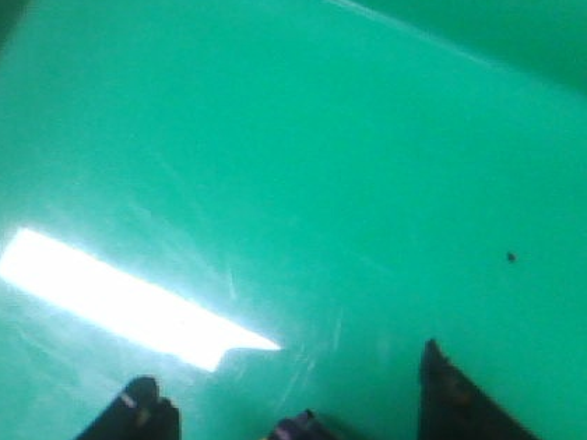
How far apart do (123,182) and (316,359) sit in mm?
69

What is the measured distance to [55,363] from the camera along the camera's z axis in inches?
6.77

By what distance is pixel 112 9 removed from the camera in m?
0.194

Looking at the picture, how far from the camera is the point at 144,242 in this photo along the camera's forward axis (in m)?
0.179

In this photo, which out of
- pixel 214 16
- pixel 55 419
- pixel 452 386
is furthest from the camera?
pixel 214 16

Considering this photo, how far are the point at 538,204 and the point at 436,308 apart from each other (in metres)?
0.039

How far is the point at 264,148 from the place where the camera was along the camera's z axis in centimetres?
18.5

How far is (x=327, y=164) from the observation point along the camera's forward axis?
0.184 m

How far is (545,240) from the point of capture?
18.0cm

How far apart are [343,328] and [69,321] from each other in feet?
0.229

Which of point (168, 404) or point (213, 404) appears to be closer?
point (168, 404)

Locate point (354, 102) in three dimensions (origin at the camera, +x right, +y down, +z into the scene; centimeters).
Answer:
(1.6, -3.2, 18.8)

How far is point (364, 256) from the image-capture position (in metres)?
0.179

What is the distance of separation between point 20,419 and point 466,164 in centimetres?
13.1

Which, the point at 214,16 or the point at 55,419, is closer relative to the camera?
the point at 55,419

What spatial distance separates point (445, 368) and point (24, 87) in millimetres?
138

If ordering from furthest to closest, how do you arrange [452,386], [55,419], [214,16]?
[214,16], [55,419], [452,386]

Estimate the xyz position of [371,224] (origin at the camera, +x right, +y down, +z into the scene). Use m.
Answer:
(0.020, 0.001, 0.181)

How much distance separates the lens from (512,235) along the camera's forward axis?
18.0 centimetres

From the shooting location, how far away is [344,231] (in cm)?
18.0

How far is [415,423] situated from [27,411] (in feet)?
0.315

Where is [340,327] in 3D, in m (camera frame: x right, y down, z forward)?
(0.012, 0.027, 0.175)
